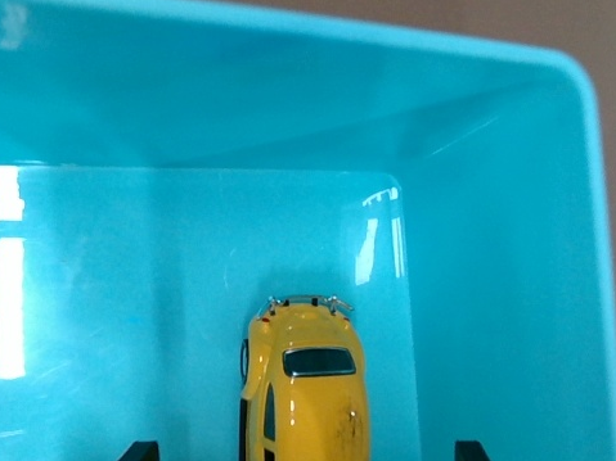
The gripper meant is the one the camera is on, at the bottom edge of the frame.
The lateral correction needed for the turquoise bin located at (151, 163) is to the left.
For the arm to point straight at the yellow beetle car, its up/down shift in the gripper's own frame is 13 mm up.
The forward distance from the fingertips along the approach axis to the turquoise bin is 25 mm.
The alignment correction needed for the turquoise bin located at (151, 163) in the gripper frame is 58 mm left and 96 mm up.
